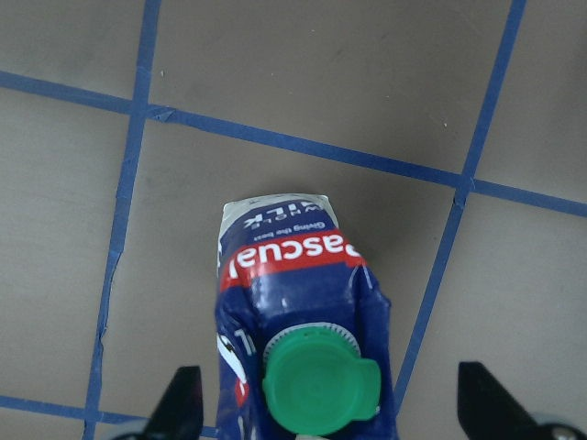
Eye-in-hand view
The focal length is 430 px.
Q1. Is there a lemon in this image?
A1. No

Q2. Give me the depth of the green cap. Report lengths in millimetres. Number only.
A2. 126

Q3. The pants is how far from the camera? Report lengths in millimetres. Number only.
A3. Not in the image

